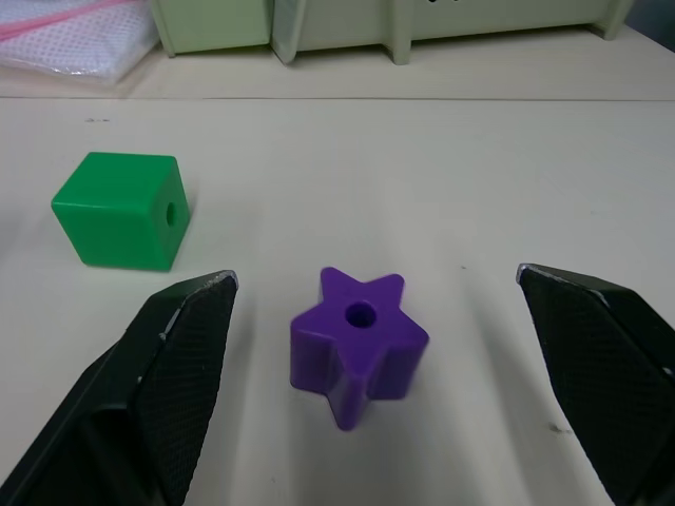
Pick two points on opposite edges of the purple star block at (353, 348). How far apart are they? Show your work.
True span ≈ 3.8 cm
Edge pixels: (326, 396), (397, 275)
Span in pixels = √((397 − 326)² + (396 − 275)²) = 140 px
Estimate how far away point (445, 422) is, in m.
0.116
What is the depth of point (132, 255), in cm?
14.1
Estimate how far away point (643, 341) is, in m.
0.063
